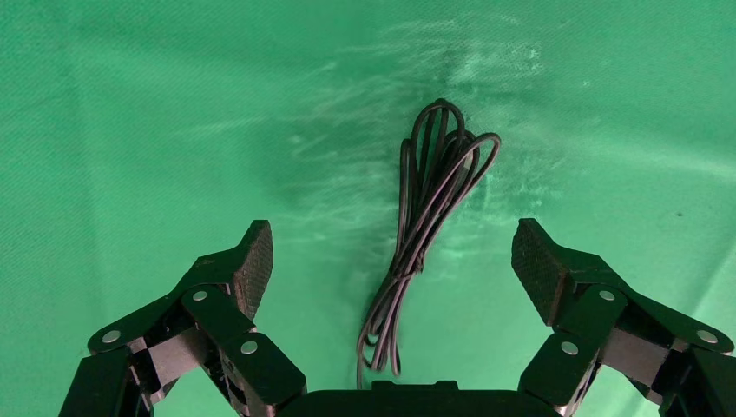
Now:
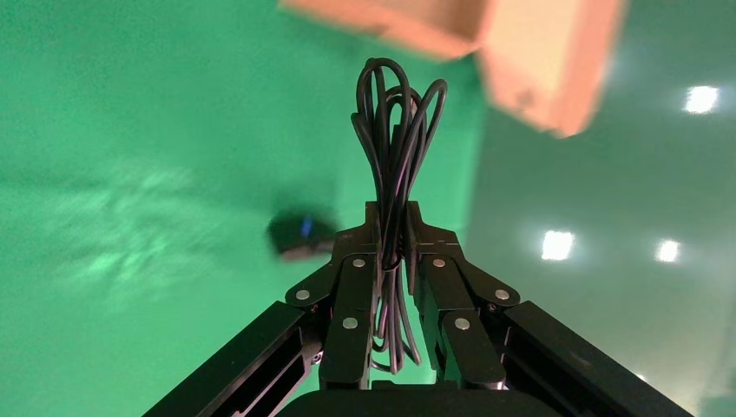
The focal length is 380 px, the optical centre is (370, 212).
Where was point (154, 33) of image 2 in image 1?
out of view
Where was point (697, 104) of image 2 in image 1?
out of view
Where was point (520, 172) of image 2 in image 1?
out of view
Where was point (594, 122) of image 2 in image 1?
out of view
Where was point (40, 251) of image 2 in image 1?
[270, 193]
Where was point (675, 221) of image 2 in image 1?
out of view
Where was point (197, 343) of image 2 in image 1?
[481, 351]
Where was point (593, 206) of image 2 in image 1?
out of view
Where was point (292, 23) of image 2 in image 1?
out of view
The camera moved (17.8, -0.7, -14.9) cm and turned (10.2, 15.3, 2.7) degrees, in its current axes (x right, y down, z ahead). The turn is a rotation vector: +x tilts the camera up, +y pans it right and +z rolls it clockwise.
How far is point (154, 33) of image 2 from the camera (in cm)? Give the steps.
In image 1: out of view, so can't triangulate
Depth ≈ 31.2 cm
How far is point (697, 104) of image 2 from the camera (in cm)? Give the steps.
In image 1: out of view, so can't triangulate
Depth ≈ 54.9 cm
